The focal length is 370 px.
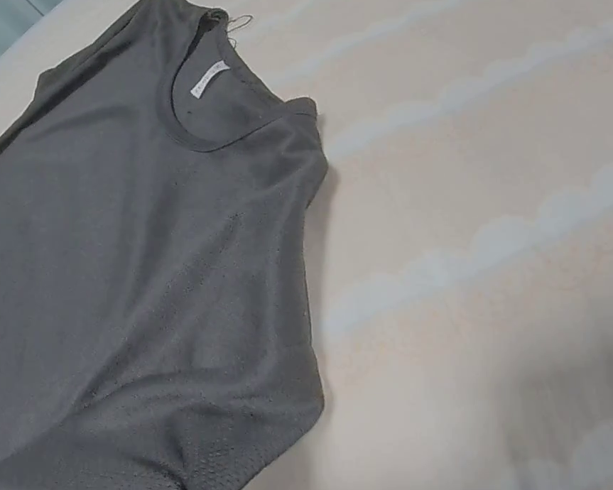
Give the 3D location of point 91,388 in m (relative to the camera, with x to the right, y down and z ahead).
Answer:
(-0.091, 0.061, 0.132)

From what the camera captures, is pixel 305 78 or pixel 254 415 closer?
pixel 254 415

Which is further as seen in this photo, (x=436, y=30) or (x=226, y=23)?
(x=226, y=23)

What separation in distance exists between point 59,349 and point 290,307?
124 millimetres

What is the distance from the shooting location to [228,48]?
256 mm

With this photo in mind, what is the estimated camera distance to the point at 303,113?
0.18 m

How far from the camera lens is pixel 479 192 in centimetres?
14.7

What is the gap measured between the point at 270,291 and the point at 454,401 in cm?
7.0

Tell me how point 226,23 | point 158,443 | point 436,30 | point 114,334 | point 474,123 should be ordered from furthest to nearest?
point 226,23 > point 436,30 > point 474,123 > point 114,334 > point 158,443

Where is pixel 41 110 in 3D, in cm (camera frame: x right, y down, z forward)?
(-28.6, -17.1, 34.6)

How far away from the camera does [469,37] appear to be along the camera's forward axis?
0.20 m

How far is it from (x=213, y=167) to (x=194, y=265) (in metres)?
0.06

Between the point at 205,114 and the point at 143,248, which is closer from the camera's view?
the point at 143,248

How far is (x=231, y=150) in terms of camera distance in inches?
7.29

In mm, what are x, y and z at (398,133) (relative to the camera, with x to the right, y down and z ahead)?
(43, -50, 174)

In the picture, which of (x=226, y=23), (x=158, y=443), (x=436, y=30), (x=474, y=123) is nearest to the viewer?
(x=158, y=443)

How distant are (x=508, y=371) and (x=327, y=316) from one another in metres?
0.06

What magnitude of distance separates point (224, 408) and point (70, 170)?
0.759 feet

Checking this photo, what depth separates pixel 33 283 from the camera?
0.19 m

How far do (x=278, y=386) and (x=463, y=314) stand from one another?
0.07 m

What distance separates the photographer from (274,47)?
9.66 inches

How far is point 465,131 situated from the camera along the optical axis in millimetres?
165

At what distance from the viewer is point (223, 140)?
0.19m
